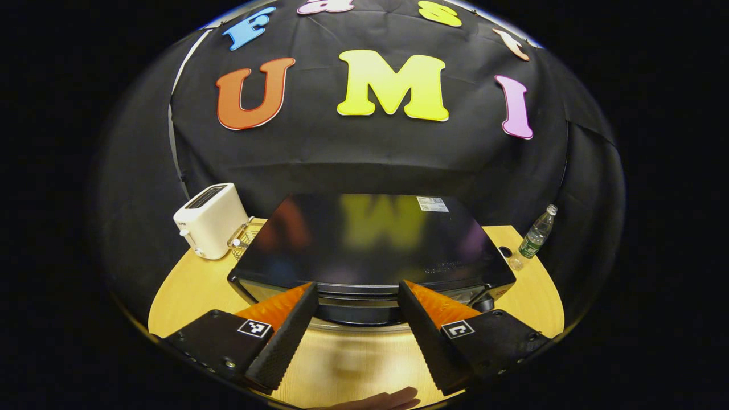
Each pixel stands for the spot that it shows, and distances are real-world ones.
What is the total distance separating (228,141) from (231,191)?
225 millimetres

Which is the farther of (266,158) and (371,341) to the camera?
(266,158)

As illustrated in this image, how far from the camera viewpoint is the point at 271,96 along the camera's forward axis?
1.334 feet

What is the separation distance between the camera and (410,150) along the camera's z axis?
0.505 meters

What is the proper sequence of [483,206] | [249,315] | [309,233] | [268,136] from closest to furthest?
[249,315], [309,233], [268,136], [483,206]

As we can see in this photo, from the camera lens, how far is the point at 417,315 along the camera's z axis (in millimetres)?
92

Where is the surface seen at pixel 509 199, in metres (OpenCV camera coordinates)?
(0.576, -0.043, 0.540)

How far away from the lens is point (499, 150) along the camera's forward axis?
17.90 inches

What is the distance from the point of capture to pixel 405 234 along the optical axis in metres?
0.207

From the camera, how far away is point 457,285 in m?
0.139

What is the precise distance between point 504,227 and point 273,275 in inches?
27.04

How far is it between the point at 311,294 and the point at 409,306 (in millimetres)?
74

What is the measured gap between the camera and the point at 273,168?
52.2 cm

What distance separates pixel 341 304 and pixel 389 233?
0.344 feet

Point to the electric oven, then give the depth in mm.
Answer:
(370, 245), 191 mm

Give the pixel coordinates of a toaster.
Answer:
(209, 218)

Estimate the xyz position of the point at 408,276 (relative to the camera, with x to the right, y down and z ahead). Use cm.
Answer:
(4.2, 7.1, 15.3)

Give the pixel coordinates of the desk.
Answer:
(182,290)

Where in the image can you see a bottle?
(535, 236)

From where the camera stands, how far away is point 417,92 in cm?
41.8

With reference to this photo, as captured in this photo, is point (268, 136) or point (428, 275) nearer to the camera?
point (428, 275)
